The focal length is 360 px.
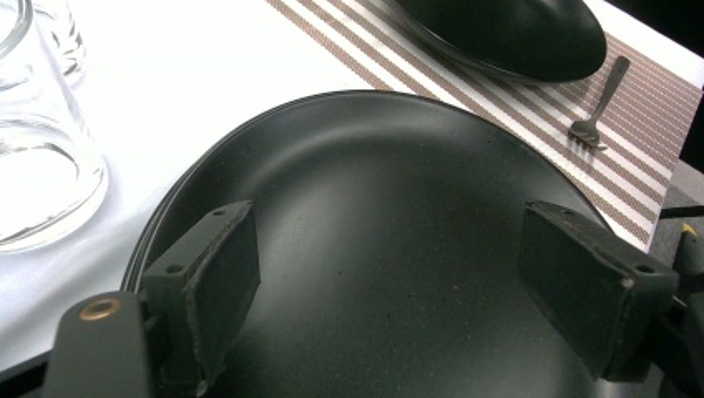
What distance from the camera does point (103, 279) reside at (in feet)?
0.487

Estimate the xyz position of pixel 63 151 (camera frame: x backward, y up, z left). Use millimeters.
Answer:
(-159, 21, 129)

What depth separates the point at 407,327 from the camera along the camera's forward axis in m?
0.150

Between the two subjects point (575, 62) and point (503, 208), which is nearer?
point (503, 208)

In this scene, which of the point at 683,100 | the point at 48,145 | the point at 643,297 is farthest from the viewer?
the point at 683,100

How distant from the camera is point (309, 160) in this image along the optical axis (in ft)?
0.579

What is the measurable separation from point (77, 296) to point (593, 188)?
301mm

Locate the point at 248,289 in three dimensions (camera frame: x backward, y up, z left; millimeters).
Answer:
(-88, -22, 26)

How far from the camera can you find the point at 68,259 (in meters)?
0.149

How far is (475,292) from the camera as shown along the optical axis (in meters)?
0.166

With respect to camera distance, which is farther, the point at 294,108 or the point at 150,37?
the point at 150,37

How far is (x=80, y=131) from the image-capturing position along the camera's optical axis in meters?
0.139

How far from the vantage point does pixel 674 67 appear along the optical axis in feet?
1.223

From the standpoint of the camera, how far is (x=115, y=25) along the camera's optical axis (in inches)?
8.71

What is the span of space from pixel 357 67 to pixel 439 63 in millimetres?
69

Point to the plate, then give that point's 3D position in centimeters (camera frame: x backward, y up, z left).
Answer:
[391,189], at (-18.4, 0.5, -1.9)

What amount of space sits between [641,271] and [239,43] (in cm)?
24.5

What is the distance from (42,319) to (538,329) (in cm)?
20.5
